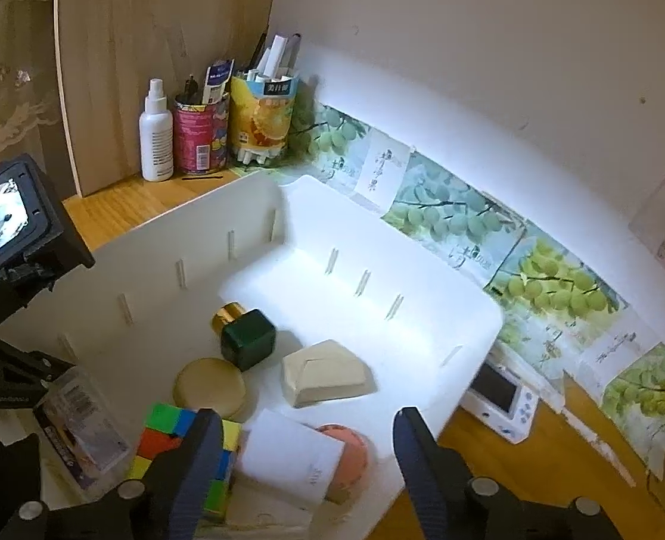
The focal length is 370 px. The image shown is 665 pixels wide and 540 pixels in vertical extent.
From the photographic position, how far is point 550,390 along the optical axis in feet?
1.118

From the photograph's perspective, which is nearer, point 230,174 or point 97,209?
point 97,209

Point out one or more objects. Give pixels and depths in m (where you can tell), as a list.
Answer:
- round tan tin (210, 386): 0.251 m
- colour cube (156, 443)

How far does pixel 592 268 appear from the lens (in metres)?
0.341

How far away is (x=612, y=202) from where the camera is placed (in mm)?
300

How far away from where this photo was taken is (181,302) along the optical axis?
314mm

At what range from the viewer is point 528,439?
29.5cm

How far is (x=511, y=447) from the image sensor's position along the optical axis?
28.6 centimetres

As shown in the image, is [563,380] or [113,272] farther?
[563,380]

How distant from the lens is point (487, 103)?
34.8 cm

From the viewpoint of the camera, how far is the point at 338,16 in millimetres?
400

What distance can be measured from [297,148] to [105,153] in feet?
0.933

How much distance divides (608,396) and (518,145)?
330mm

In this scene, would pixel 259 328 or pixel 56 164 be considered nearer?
pixel 259 328

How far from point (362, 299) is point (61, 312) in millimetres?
274

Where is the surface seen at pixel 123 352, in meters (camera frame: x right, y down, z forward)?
(-0.173, 0.064, 0.263)

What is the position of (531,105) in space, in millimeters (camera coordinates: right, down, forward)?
(209, -179, 318)

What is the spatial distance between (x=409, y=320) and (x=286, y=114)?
0.320 m
